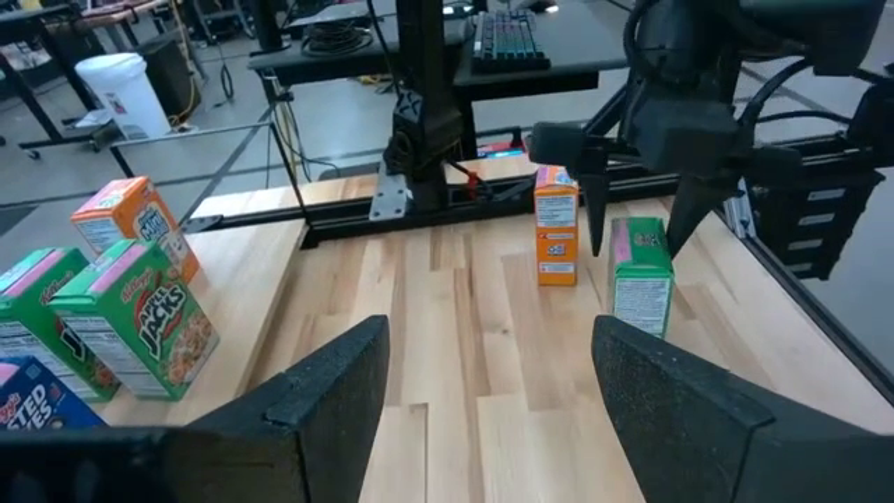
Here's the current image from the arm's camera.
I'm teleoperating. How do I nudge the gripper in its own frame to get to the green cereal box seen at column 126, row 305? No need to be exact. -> left 0.26 m, down 0.10 m, forward 0.21 m
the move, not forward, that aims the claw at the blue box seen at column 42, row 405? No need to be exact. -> left 0.26 m, down 0.13 m
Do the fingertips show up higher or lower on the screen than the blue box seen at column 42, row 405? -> higher
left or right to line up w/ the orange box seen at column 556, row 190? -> right
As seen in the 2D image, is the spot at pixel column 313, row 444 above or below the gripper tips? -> below
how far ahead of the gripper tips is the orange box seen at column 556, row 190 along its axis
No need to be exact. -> 0.33 m
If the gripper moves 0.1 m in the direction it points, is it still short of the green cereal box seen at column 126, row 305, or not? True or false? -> true
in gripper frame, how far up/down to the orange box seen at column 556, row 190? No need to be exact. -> down 0.03 m
